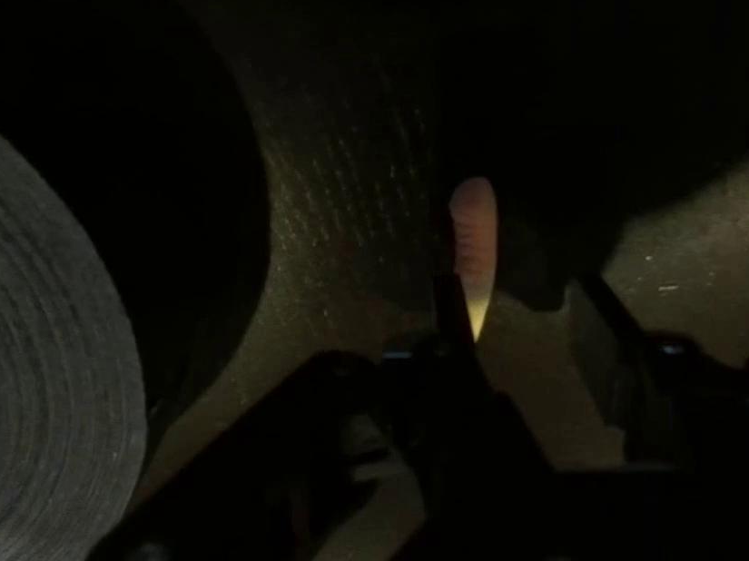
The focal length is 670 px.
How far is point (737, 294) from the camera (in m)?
0.186
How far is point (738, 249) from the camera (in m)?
0.181
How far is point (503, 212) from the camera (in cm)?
17.7
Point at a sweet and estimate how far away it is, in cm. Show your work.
Pixel: (476, 249)
Opposite edges: (471, 178), (482, 329)
Apparent size = sqrt((482 - 471)^2 + (329 - 178)^2) = 151 px
True size: about 4.2 cm
Depth = focal length * true size / apparent size = 670 * 4.2 / 151 = 18.6 cm
